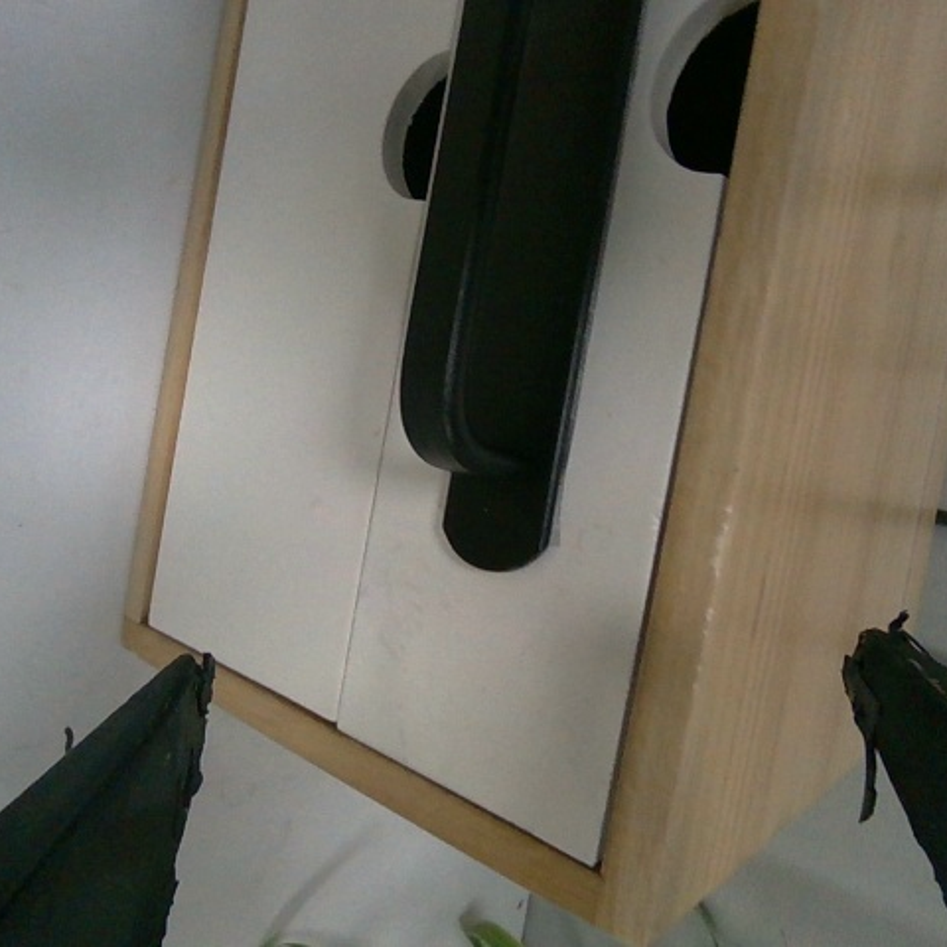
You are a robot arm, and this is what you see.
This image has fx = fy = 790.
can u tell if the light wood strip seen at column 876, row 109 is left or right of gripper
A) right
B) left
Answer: A
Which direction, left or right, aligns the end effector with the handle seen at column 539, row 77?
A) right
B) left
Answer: A
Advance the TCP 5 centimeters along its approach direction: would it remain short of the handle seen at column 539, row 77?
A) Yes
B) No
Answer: A
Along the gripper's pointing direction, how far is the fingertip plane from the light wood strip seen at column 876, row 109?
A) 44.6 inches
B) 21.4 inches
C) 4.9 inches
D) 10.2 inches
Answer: C
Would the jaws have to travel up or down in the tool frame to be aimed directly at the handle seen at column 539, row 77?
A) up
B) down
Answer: A
